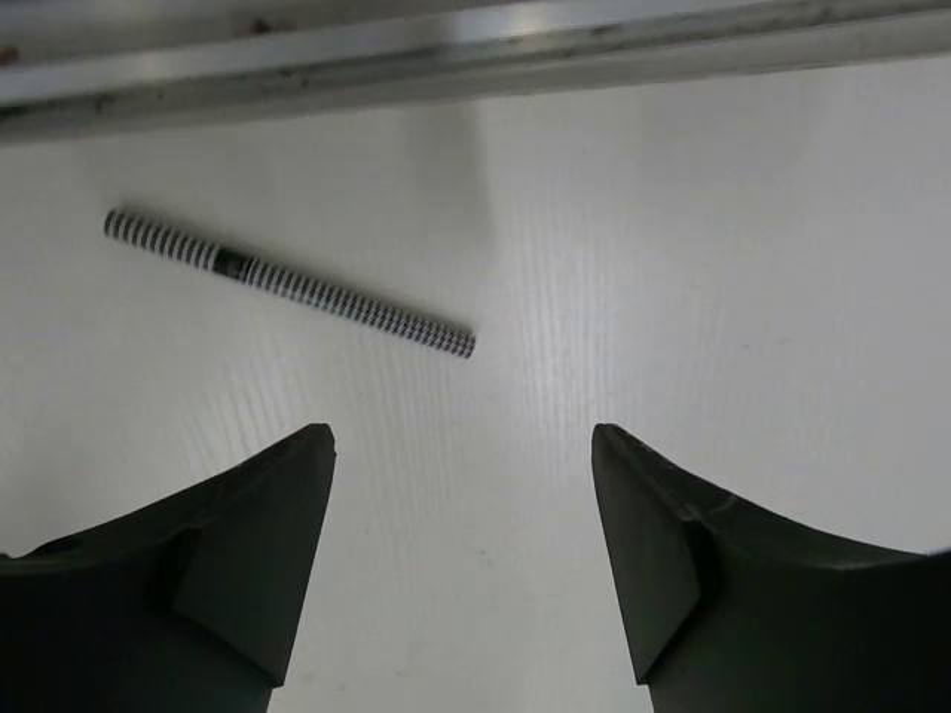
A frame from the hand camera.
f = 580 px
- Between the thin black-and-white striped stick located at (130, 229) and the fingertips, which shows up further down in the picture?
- the fingertips
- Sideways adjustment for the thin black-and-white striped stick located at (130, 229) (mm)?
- left 112 mm
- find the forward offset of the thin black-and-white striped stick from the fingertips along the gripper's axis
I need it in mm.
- approx. 76 mm
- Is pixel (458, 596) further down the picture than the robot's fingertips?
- yes
